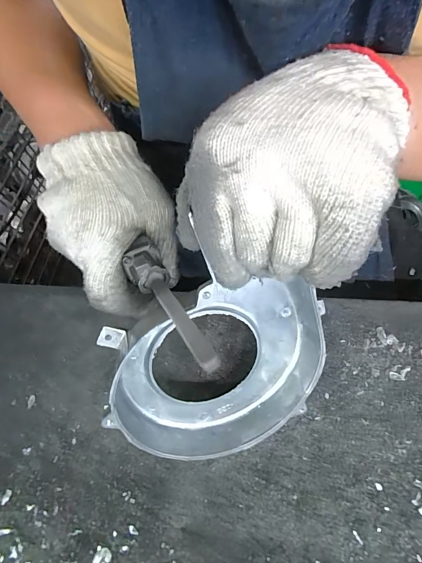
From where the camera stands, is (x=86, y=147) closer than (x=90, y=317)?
Yes

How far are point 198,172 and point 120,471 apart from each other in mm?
251

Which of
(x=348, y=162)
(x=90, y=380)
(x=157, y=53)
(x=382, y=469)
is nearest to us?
(x=348, y=162)

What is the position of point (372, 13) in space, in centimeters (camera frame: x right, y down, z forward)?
(8.6, -14.2, 16.6)

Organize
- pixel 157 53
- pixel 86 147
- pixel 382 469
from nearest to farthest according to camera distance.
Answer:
pixel 157 53 → pixel 86 147 → pixel 382 469

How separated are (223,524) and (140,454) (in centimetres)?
8.5

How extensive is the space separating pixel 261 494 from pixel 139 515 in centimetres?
9.8

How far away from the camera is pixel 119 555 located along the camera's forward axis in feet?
0.850

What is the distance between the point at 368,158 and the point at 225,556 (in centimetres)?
29.0

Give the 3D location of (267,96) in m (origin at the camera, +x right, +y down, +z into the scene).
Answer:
(0.027, -0.088, 0.151)

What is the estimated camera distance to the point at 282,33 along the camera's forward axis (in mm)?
149

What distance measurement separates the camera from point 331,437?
27.4cm

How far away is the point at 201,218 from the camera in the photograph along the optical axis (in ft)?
0.549

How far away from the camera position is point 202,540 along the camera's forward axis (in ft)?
0.840

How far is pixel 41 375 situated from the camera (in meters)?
0.312

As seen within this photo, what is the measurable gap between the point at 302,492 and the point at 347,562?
53mm

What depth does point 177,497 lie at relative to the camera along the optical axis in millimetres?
268

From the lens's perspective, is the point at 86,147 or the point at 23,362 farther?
the point at 23,362

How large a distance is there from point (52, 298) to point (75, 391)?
3.86 inches

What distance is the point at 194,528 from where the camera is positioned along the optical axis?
0.853 ft

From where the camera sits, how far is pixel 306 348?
0.261 meters

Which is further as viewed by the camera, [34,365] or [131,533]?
[34,365]

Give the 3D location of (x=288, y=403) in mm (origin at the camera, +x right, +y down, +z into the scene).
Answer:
(64, 99, 267)
